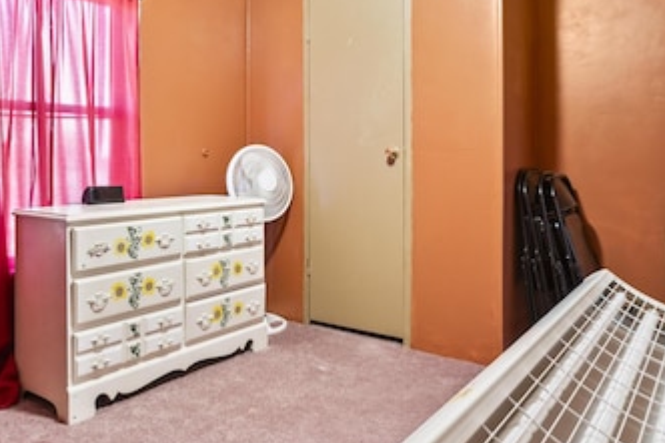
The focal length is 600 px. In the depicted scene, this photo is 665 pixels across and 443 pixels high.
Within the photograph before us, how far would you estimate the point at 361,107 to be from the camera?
3489 millimetres

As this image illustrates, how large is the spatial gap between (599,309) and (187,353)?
184 centimetres

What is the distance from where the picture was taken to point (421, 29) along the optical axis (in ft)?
10.5

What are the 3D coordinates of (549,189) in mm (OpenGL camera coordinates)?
(1071, 173, -3073)

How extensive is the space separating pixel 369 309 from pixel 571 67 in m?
1.75

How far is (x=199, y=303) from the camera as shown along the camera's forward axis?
3.01 m

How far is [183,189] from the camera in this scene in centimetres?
362

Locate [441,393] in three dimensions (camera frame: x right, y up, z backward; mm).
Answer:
(478, -762, -2841)

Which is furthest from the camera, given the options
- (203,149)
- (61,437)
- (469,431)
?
(203,149)

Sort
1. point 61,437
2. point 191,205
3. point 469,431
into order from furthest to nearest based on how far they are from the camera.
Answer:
1. point 191,205
2. point 61,437
3. point 469,431

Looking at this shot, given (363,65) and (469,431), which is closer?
(469,431)

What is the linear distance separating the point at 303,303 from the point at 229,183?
3.05ft

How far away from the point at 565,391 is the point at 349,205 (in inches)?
86.9

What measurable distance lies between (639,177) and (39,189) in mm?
2992

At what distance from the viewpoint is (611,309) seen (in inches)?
83.5

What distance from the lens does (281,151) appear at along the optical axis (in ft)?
12.7

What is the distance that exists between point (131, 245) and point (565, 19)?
101 inches

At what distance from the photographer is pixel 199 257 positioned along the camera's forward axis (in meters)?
2.99

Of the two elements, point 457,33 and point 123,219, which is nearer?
point 123,219

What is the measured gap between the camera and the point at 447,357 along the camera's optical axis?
10.8 ft

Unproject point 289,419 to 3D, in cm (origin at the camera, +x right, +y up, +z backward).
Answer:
(-19, -80, -255)

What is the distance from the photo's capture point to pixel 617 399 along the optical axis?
1.48 meters
